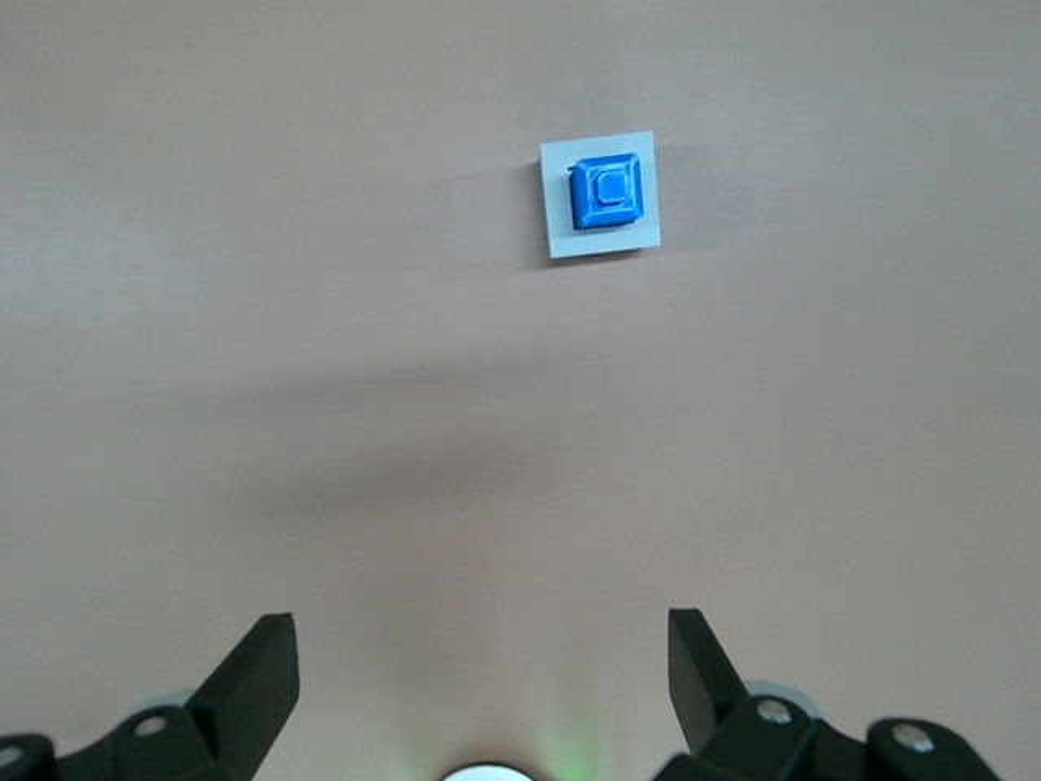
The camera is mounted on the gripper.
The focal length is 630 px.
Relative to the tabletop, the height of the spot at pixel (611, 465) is 0.0 centimeters.
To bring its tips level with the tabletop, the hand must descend 46.0 centimeters.
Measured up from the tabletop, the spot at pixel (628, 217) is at 8.7 centimeters.
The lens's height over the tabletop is 60.2 centimeters.
